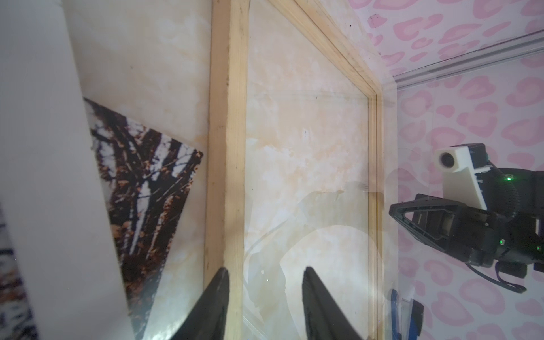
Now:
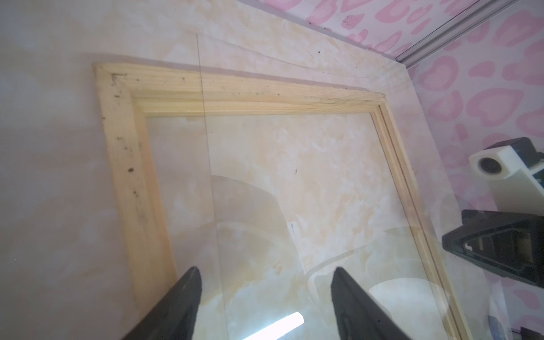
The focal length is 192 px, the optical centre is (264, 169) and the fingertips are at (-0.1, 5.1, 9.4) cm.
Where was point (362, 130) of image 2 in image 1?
[360, 106]
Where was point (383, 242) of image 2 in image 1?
[351, 190]
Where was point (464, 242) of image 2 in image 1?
[405, 211]
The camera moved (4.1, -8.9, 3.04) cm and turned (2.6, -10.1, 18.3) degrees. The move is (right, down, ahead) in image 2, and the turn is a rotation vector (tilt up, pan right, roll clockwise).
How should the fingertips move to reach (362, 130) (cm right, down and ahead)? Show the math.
In image 1: (360, 106)
Lens distortion: small
Without the rotation = (360, 106) rotated by (-2.6, 10.1, -18.3) degrees = (377, 75)
Disparity in y = 75 - 130 = -55 px
Pixels from centre = 75 - 169 = -94 px
Depth = (focal length · move down - pixels from centre · move ahead) / disparity = (192 · (-8.9) - (-94) · 3.04) / (-55) = (-1708.8 - (-285.76)) / (-55) = -1423.04 / (-55) = 25.9 cm
Right of the camera ≈ 13.3 cm
Down from the camera ≈ -4.9 cm
Offset = (right, down, depth) - fingertips = (13.3, -4.9, 25.9) - (-0.1, 5.1, 9.4) = (13.4, -10.0, 16.5) cm
If I closed now, would that point be between the fingertips? no
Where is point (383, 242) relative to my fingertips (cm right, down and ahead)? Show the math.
In image 1: (351, 190)
Lens distortion: small
Without the rotation = (351, 190) rotated by (-2.6, 10.1, -18.3) degrees = (400, 164)
Disparity in y = 164 - 242 = -78 px
Pixels from centre = 164 - 169 = -5 px
Depth = (focal length · move down - pixels from centre · move ahead) / disparity = (192 · (-8.9) - (-5) · 3.04) / (-78) = (-1708.8 - (-15.2)) / (-78) = -1693.6 / (-78) = 21.7 cm
Right of the camera ≈ 13.4 cm
Down from the camera ≈ 7.7 cm
Offset = (right, down, depth) - fingertips = (13.4, 7.7, 21.7) - (-0.1, 5.1, 9.4) = (13.5, 2.6, 12.3) cm
If I closed now, would that point be between the fingertips? no
